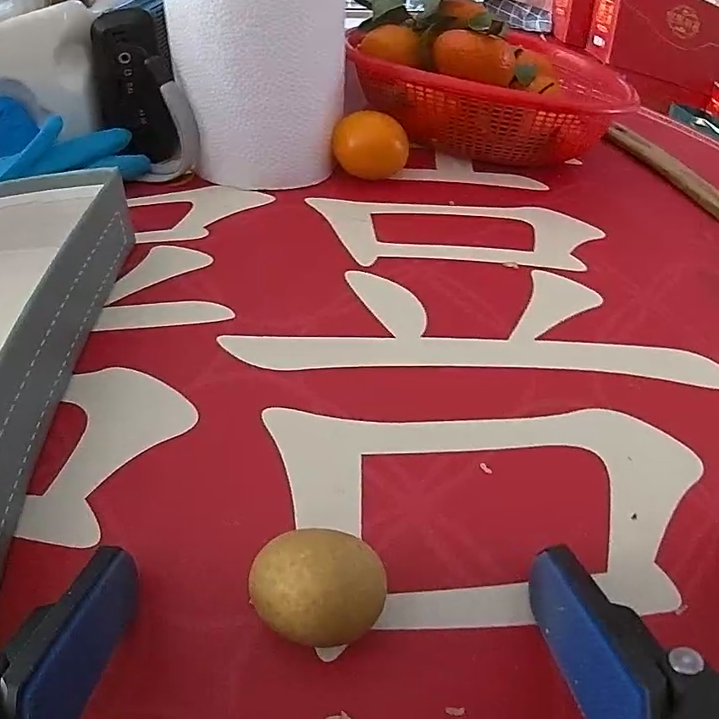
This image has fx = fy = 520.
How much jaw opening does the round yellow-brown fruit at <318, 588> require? 27 mm
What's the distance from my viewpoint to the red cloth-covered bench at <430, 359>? 156 mm
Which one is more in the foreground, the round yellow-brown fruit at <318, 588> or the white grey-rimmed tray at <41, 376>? the round yellow-brown fruit
